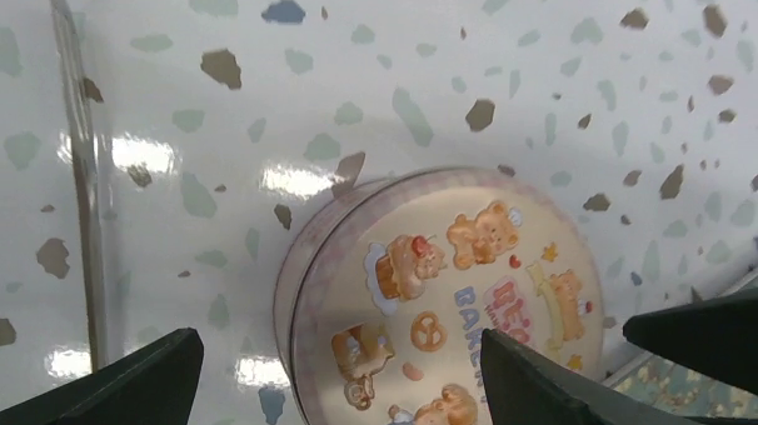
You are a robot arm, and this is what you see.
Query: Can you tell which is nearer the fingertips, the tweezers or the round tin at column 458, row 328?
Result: the round tin
